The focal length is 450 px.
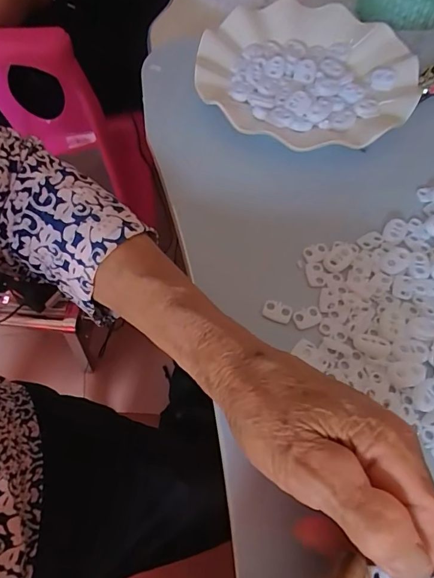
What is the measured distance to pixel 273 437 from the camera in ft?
0.596

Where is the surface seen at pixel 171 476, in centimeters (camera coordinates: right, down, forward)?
(-4.9, 19.9, 47.7)

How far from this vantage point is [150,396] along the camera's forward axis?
104.9 cm

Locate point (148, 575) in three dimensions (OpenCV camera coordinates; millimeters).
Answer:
(-132, 551, 860)

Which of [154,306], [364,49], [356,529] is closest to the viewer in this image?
[356,529]

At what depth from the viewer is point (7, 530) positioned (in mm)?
294

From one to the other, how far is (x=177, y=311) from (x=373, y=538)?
129 mm

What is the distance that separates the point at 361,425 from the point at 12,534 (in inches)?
9.88

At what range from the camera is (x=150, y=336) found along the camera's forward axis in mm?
256

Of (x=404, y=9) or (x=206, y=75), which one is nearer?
(x=206, y=75)

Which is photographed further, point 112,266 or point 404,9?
point 404,9

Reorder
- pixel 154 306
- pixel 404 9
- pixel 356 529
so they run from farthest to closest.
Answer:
pixel 404 9
pixel 154 306
pixel 356 529

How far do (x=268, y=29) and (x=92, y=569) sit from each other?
1.808 feet

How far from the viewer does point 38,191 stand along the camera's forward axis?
280mm

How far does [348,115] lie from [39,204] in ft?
0.823

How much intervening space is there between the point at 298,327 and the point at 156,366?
0.795m

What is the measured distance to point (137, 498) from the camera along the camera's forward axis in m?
0.469

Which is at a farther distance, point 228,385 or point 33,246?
point 33,246

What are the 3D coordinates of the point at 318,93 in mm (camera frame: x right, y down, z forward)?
(82, -159, 374)

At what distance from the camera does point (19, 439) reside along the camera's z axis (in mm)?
355

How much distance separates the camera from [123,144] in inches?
31.60

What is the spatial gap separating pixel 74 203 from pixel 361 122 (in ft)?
0.777

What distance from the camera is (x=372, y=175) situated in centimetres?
35.4
